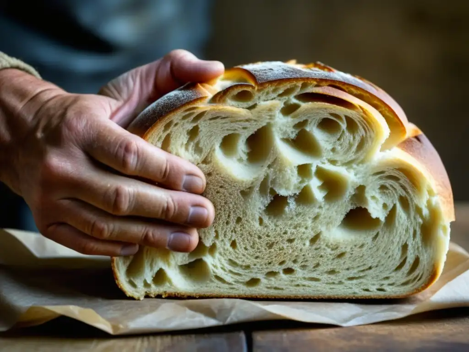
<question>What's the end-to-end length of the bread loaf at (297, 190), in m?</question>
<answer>0.215</answer>
